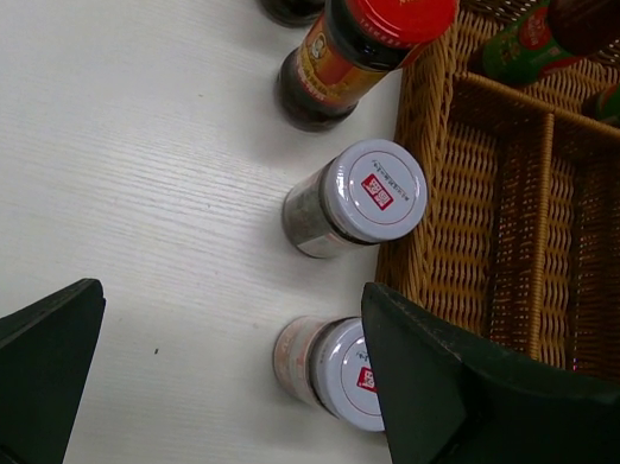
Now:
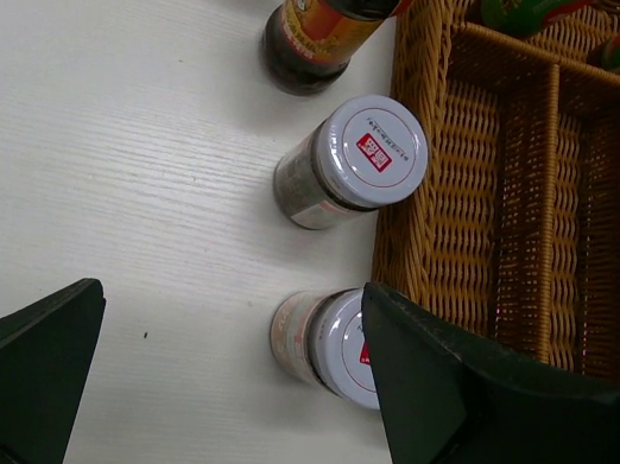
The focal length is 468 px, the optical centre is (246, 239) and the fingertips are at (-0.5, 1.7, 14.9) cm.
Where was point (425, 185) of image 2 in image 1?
[424, 223]
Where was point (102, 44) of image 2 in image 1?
[128, 77]
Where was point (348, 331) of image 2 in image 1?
[347, 356]
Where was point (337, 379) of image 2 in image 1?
[336, 401]
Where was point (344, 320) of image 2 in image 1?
[344, 346]
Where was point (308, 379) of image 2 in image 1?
[308, 400]
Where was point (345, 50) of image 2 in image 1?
[353, 94]
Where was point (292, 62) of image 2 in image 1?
[305, 101]
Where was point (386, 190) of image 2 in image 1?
[387, 227]
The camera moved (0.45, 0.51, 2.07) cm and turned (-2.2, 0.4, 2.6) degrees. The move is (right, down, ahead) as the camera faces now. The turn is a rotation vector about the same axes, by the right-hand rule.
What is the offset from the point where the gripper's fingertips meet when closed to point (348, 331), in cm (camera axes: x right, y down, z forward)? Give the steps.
Same point in image 1: (347, 356)
Lens distortion: small
Corrected for the turn = (347, 356) rotated by (2.2, -0.4, -2.6) degrees = (347, 332)
Parallax in x = 347 − 348 = -1 px, too small to triangulate
Estimated depth ≈ 23.3 cm
Right of the camera = (x − centre x) × depth ÷ focal length = (348 − 246) × 23.3 ÷ 468 = 5.1 cm
Down from the camera = (y − centre y) × depth ÷ focal length = (331 − 239) × 23.3 ÷ 468 = 4.6 cm
From the fingertips = (right, down, depth) − fingertips = (5.1, 4.6, 23.3) − (-0.5, 1.7, 14.9) = (5.6, 2.9, 8.4) cm
If I closed now, would that point be between the fingertips? no
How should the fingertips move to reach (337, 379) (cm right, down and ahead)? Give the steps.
Same point in image 1: (336, 401)
Lens distortion: small
Corrected for the turn = (336, 401) rotated by (2.2, -0.4, -2.6) degrees = (338, 377)
Parallax in y = 377 − 379 = -2 px, too small to triangulate
Estimated depth ≈ 22.9 cm
Right of the camera = (x − centre x) × depth ÷ focal length = (337 − 246) × 22.9 ÷ 468 = 4.5 cm
Down from the camera = (y − centre y) × depth ÷ focal length = (379 − 239) × 22.9 ÷ 468 = 6.9 cm
From the fingertips = (right, down, depth) − fingertips = (4.5, 6.9, 22.9) − (-0.5, 1.7, 14.9) = (5.0, 5.2, 8.0) cm
If I closed now, would that point be between the fingertips? no
